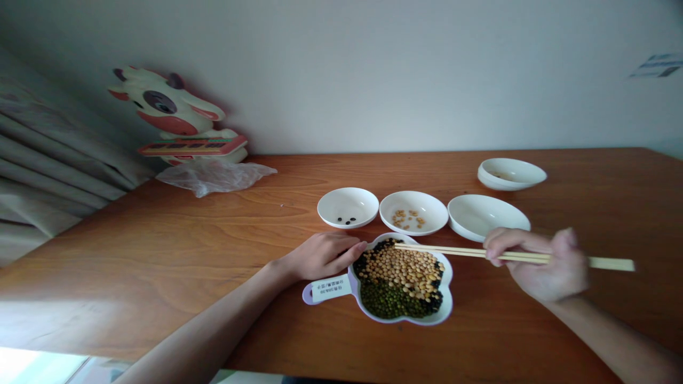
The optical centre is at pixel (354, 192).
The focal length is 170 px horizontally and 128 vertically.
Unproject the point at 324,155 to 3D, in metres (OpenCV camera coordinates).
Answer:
(-0.107, -0.178, 0.598)

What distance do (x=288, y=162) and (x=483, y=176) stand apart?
1.818ft

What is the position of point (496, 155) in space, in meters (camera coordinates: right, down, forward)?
(0.426, -0.149, 0.498)

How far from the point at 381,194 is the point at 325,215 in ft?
0.506

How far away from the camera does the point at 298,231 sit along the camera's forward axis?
0.335 metres

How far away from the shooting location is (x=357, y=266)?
259 mm

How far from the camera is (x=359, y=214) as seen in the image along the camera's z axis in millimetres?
345

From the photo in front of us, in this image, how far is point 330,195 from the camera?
1.096 ft

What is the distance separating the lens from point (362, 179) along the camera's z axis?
0.458 metres

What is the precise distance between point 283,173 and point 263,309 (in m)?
0.411

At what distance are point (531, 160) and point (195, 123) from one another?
922 millimetres

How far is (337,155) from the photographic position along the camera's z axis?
22.96 inches

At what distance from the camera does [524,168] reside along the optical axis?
375mm

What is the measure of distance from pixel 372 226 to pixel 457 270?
0.548 feet

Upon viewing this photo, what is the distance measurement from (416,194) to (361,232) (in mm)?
143

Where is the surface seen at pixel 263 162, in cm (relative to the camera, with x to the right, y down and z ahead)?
(-31.0, -13.8, 56.4)

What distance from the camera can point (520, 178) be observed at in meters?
0.391

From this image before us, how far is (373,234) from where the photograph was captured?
32.0 cm
